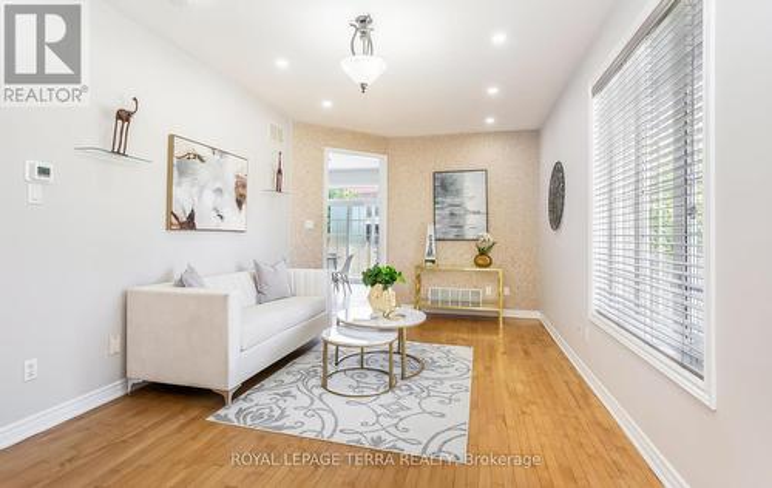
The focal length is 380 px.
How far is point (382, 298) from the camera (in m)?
3.166
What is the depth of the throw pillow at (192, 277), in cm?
285.2
